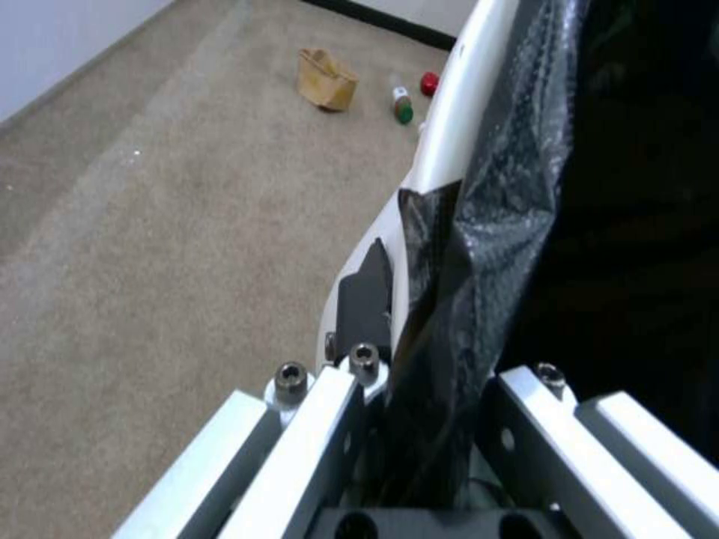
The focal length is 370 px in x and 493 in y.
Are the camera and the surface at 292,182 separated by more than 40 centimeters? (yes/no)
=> Yes.
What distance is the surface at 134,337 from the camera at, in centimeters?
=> Approximately 44.8 centimeters.
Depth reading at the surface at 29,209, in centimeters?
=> Approximately 52.7 centimeters.
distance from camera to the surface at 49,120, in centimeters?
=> Approximately 65.3 centimeters.
